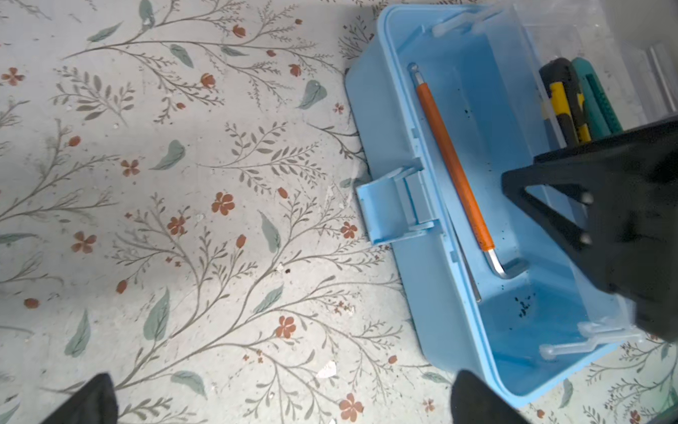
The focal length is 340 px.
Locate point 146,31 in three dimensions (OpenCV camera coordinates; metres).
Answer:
(-0.148, -0.130, 0.236)

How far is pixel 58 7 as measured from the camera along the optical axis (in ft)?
0.69

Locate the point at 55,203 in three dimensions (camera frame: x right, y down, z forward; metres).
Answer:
(-0.181, -0.005, 0.191)

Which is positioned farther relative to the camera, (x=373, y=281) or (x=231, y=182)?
(x=373, y=281)

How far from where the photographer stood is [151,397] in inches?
7.87

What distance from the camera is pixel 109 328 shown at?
0.19m

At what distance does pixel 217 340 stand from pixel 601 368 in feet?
1.24

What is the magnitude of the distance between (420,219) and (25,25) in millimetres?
301

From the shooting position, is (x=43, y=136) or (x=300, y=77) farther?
(x=300, y=77)

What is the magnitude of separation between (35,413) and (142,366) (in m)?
0.06

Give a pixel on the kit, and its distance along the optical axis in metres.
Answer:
(401, 114), 0.243 metres

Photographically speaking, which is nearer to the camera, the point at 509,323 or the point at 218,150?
the point at 218,150

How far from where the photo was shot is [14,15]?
0.641 ft

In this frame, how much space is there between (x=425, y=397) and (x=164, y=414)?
0.20 m

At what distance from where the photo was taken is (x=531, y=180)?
0.22m

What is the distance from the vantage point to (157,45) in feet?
0.78

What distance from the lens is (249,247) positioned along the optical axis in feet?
0.81

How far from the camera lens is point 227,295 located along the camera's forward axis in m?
0.23
